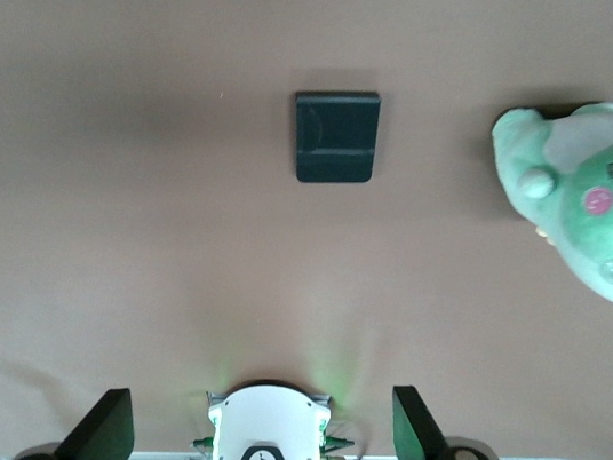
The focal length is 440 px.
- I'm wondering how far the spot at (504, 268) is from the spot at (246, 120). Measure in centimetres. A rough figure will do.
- 33 cm.
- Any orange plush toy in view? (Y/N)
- N.
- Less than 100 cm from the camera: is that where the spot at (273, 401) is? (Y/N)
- Y.
